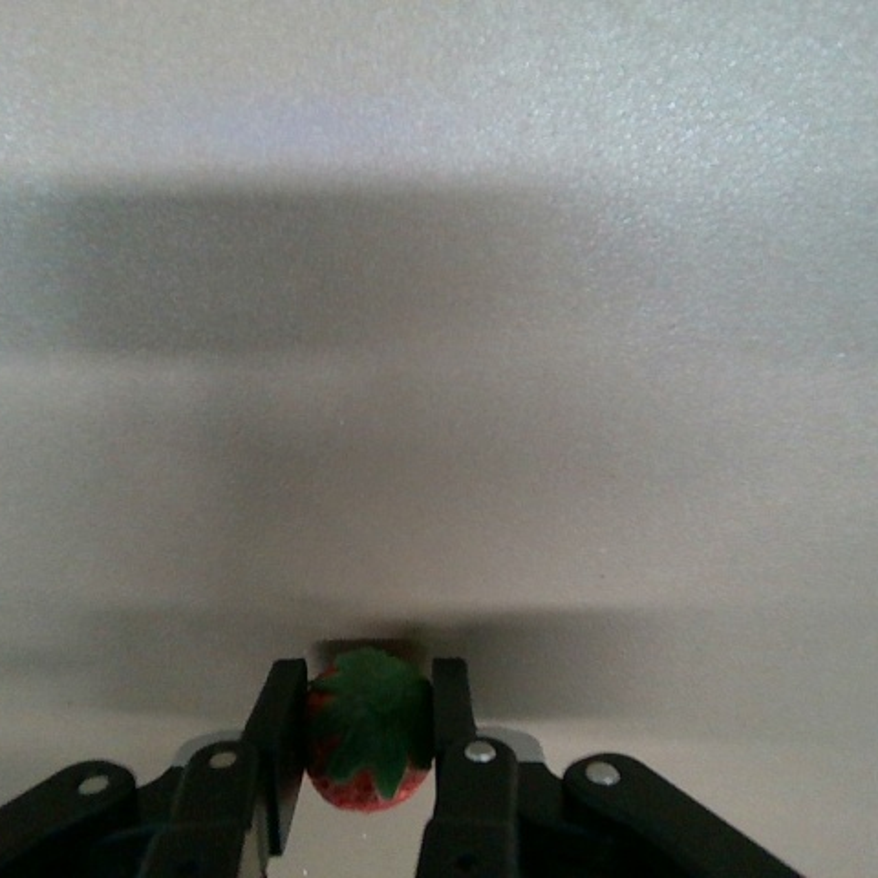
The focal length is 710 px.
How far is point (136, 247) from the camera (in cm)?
13.1
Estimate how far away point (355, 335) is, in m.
0.14
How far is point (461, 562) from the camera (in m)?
0.15
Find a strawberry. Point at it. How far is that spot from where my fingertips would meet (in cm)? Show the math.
Where the fingertips would meet: at (369, 699), depth ≈ 16.4 cm
Strawberry: at (368, 705), depth ≈ 13.9 cm
Forward = object depth - fingertip depth = 13.9 - 16.4 = -2.5 cm
Right of the fingertips ≈ 0.1 cm
Down from the fingertips ≈ -0.8 cm
Distance = √(forward² + right² + down²) = √((-2.5)² + 0.1² + (-0.8)²) = 2.6 cm
